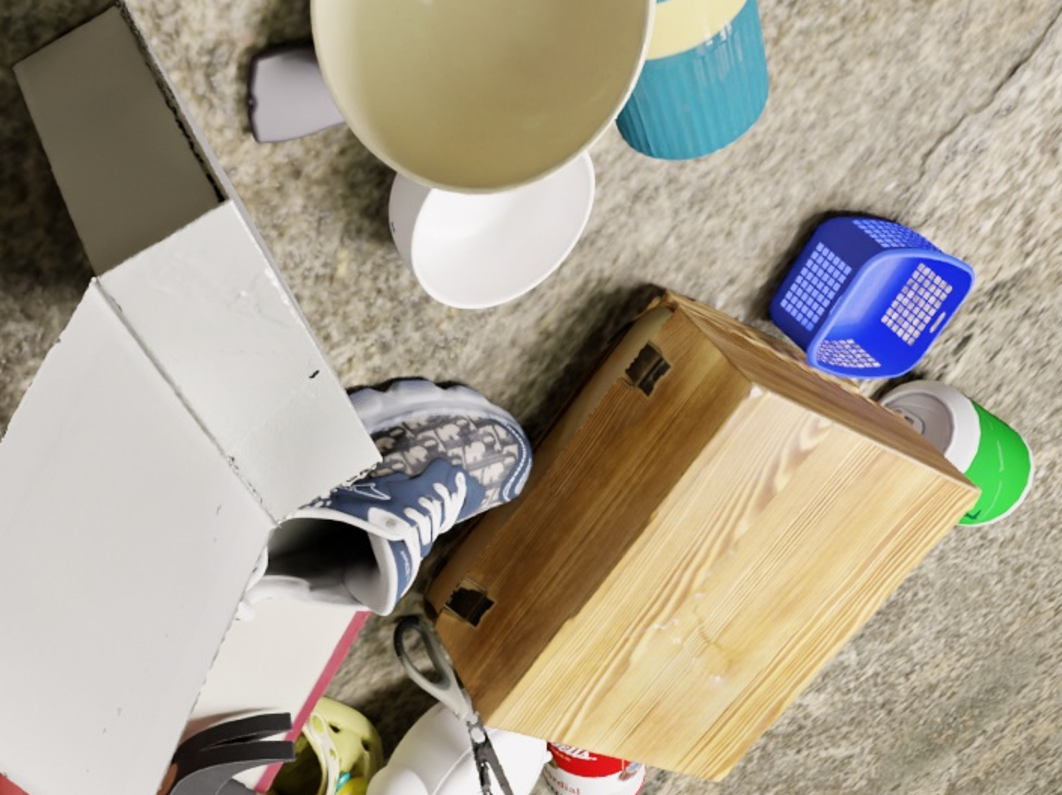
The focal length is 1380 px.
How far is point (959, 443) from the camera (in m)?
1.013
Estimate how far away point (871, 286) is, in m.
0.869
